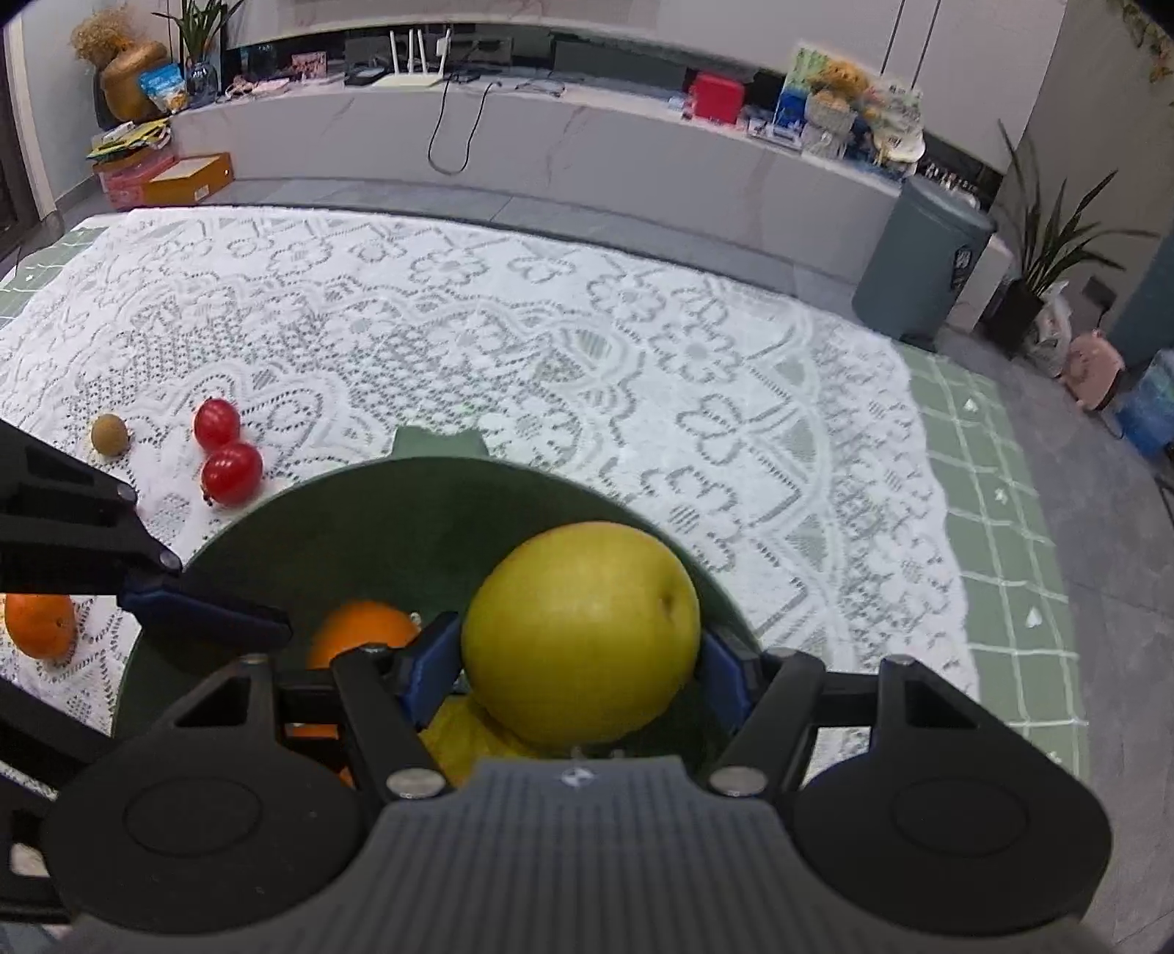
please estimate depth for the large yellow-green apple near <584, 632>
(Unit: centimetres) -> About 11.1 centimetres from the camera.
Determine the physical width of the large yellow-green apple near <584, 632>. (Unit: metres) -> 0.056 metres
